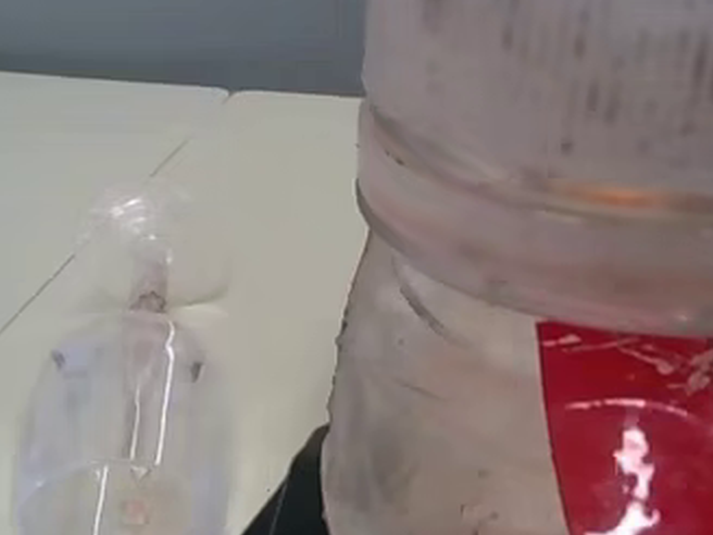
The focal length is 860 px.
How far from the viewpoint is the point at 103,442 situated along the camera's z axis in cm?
34.3

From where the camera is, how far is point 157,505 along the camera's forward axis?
0.314m

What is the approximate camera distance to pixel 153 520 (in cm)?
30.8

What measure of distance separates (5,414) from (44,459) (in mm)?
43

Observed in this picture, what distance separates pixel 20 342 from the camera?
16.18 inches

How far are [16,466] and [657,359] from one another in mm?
322

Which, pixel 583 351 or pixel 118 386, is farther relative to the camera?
pixel 118 386

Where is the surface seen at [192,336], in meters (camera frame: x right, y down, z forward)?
(-0.073, 0.031, 0.401)

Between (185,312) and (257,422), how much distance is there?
0.091 m

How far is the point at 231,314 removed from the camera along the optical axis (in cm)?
41.5

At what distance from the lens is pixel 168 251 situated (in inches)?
18.39

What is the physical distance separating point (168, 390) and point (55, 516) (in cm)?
7.2

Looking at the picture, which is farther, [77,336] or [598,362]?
[77,336]

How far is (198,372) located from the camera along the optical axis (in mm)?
378

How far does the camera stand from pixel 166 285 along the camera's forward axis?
44.0 cm

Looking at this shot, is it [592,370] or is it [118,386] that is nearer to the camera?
[592,370]

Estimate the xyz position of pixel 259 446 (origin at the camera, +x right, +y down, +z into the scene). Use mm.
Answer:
(-37, 70, 336)

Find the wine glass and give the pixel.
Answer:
[114,449]
